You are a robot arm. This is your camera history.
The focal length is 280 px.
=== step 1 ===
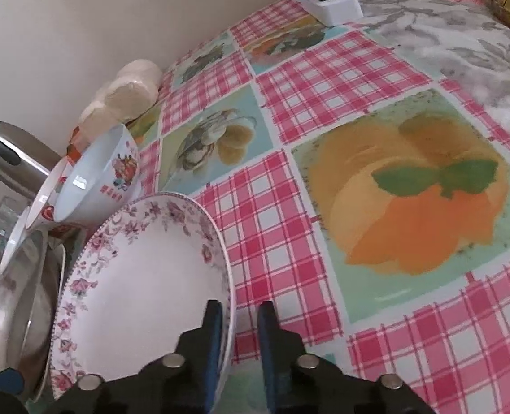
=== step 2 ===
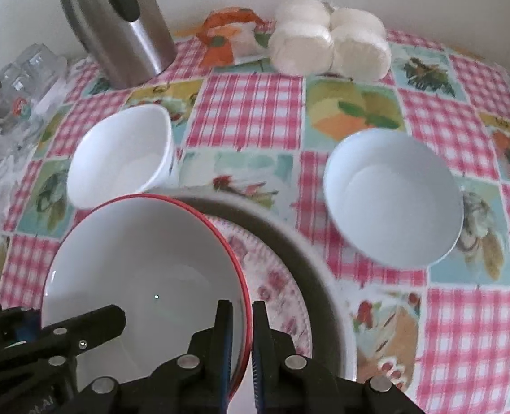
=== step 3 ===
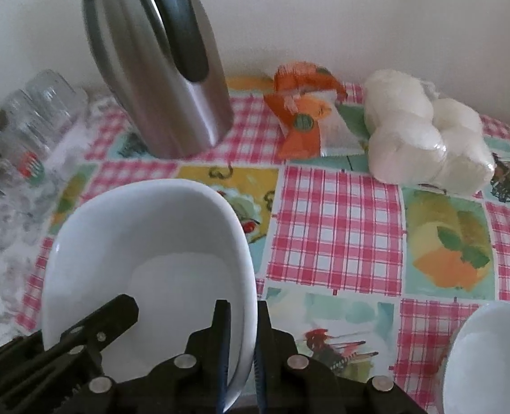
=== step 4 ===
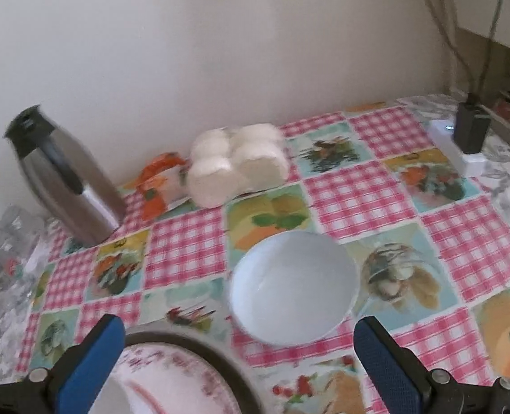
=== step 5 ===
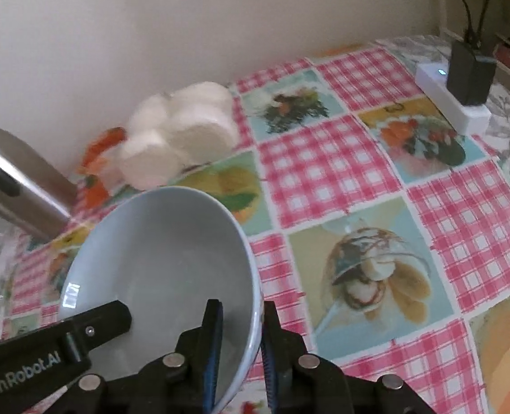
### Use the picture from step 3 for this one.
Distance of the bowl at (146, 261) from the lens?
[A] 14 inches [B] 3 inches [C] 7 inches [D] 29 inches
[C] 7 inches

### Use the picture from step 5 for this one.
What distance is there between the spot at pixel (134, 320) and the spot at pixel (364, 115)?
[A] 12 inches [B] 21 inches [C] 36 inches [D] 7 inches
[A] 12 inches

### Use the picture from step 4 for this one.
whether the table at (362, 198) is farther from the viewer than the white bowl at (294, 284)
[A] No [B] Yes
[B] Yes

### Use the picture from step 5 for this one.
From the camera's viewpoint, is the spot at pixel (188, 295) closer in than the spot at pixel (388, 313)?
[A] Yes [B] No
[A] Yes

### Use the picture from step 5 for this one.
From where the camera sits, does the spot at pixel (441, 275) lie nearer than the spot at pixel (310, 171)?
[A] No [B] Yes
[B] Yes

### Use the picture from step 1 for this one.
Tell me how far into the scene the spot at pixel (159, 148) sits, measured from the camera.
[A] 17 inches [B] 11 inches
[B] 11 inches

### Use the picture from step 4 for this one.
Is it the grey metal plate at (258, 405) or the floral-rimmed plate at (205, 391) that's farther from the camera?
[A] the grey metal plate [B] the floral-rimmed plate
[B] the floral-rimmed plate

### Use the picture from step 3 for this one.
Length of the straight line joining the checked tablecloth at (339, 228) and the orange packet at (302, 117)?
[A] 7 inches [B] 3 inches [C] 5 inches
[C] 5 inches

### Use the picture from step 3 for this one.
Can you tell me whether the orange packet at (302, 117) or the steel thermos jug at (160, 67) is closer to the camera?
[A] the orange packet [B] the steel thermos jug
[B] the steel thermos jug

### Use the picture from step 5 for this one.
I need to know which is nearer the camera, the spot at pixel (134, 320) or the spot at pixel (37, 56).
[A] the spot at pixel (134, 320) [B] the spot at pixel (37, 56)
[A] the spot at pixel (134, 320)

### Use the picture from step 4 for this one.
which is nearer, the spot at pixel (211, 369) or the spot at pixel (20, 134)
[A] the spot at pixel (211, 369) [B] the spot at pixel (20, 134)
[A] the spot at pixel (211, 369)

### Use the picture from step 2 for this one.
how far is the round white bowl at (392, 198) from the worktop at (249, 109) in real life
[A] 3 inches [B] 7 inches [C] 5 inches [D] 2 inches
[B] 7 inches

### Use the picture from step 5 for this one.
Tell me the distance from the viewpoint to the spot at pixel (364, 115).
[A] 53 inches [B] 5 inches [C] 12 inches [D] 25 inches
[C] 12 inches

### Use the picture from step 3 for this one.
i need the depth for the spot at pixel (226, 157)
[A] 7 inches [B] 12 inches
[B] 12 inches

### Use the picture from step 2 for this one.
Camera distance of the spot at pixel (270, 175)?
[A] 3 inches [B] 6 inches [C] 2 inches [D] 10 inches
[D] 10 inches

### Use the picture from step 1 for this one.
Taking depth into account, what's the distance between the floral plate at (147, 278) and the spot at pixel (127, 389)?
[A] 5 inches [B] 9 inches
[A] 5 inches

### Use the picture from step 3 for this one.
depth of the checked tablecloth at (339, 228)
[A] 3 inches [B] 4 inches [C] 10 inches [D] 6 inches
[C] 10 inches

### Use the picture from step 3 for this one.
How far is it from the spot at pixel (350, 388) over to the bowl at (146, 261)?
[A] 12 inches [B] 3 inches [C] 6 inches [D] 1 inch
[C] 6 inches

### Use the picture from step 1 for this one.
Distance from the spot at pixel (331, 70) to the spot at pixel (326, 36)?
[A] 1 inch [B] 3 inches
[B] 3 inches

